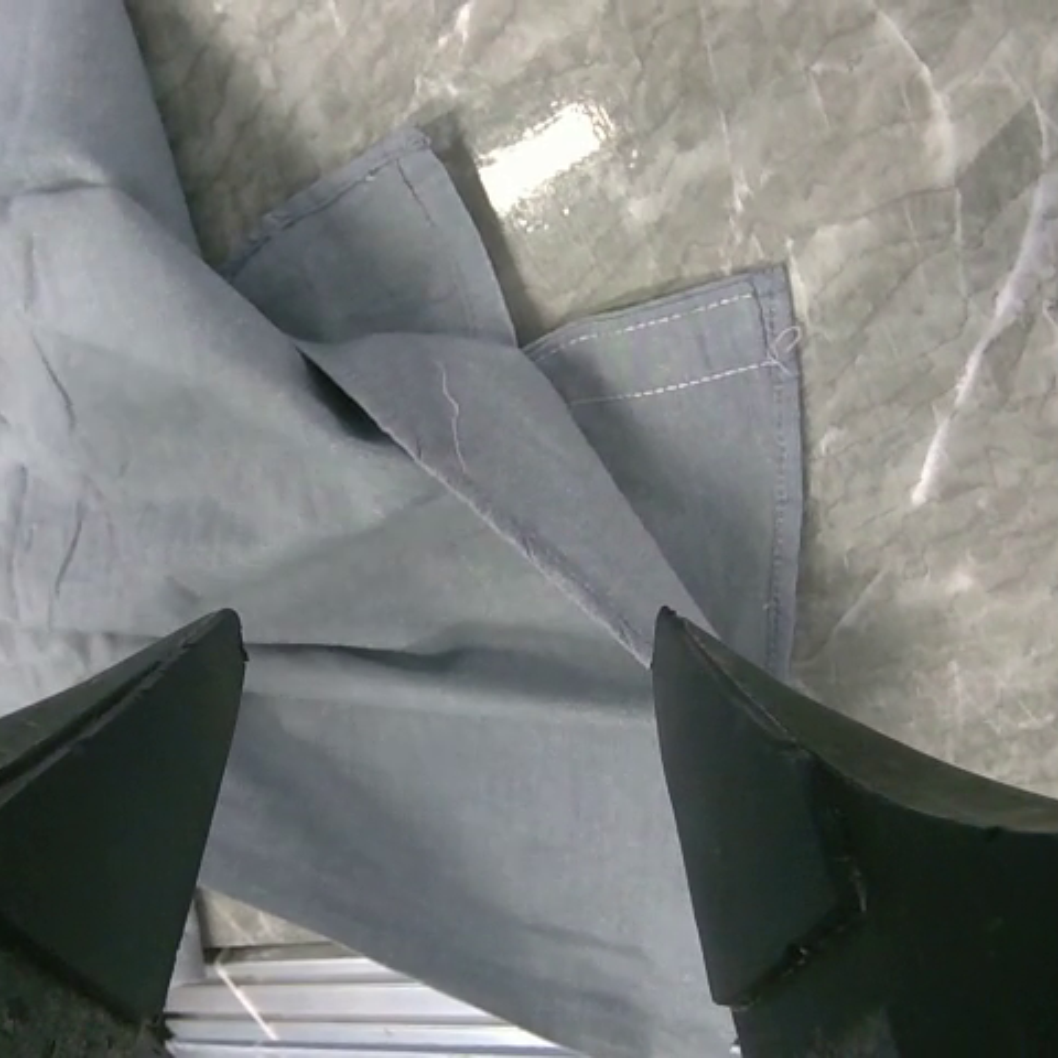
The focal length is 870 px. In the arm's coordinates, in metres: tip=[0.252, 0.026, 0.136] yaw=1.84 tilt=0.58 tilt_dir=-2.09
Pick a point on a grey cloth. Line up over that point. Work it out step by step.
Grey cloth: at (47, 439)
Where the gripper would land: (644, 404)
Gap right in the picture: about -0.226 m
Gap up in the picture: about -0.039 m
Picture right, in the arm's axes = (cos(yaw), sin(yaw)) = (cos(1.84), sin(1.84)) = (-0.266, 0.964)
Picture up, in the arm's axes = (-sin(yaw), cos(yaw)) = (-0.964, -0.266)
Move = gap right * picture right + gap up * picture up = -0.226 * (-0.266, 0.964) + (-0.039) * (-0.964, -0.266) = (0.098, -0.207) m
New position = tip + move = (0.252, 0.026) + (0.098, -0.207) = (0.350, -0.181) m
Distance to move = sqrt(0.098^2 + (-0.207)^2) = 0.229 m
Lined up already (within 0.02 m)? 0.229 >= 0.02, so no
